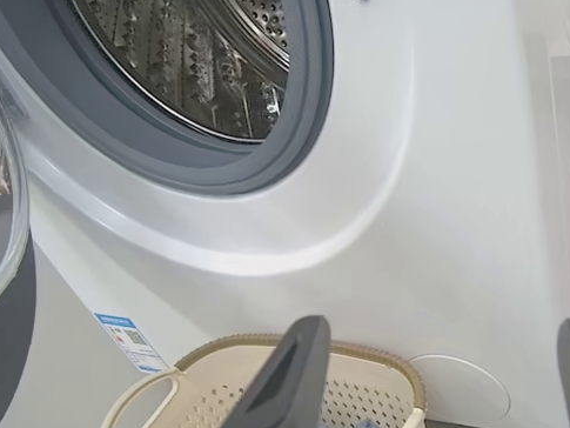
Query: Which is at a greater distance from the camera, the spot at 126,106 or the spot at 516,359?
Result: spot at 126,106
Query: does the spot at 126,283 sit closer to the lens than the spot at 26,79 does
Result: No.
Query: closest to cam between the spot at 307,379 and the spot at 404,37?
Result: spot at 307,379
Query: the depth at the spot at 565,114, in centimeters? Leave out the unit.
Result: 40.0
